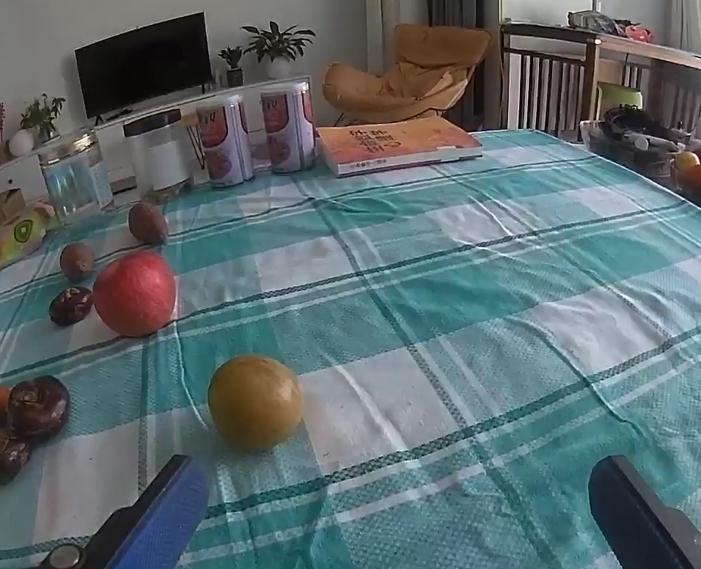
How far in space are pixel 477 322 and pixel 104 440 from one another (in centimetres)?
25.5

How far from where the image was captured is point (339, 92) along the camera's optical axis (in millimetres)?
1935

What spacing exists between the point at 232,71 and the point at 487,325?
2.79 m

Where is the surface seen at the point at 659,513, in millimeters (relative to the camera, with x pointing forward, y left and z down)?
(65, -61, 44)

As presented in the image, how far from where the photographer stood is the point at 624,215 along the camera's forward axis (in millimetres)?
422

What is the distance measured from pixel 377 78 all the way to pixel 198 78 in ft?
3.96

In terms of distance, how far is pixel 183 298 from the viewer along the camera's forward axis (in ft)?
1.18

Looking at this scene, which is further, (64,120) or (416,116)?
(64,120)

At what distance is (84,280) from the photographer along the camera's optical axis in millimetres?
416

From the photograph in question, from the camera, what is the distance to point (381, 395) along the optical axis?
0.818 ft

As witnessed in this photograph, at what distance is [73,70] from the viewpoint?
2.26m

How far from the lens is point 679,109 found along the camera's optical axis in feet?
7.70

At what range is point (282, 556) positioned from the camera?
0.559ft

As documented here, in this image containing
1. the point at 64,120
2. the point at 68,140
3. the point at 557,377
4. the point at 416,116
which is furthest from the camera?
the point at 64,120

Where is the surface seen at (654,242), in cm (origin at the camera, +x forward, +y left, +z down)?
(37.0, -29.5, -4.9)

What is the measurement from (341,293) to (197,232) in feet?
0.70

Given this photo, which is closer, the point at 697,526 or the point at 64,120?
the point at 697,526

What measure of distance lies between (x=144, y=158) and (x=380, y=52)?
2423mm

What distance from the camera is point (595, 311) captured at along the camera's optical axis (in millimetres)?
291

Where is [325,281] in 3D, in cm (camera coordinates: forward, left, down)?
(35.7, 2.0, -0.3)

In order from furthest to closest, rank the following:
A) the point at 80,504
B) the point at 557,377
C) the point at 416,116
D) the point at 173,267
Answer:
the point at 416,116, the point at 173,267, the point at 557,377, the point at 80,504

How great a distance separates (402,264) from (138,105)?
280.7 cm
